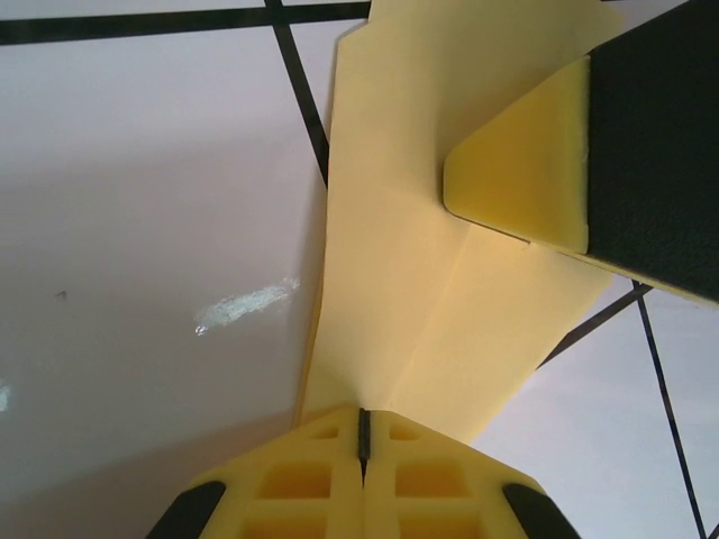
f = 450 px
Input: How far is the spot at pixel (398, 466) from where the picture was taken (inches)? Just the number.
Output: 2.7
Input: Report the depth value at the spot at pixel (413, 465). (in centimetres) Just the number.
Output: 7.0
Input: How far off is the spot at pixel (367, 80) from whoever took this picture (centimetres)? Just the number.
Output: 10.3
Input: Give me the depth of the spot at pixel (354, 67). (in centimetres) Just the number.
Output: 10.2
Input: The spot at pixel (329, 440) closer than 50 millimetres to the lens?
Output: No
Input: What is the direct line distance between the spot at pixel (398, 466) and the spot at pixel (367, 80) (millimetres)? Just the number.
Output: 83
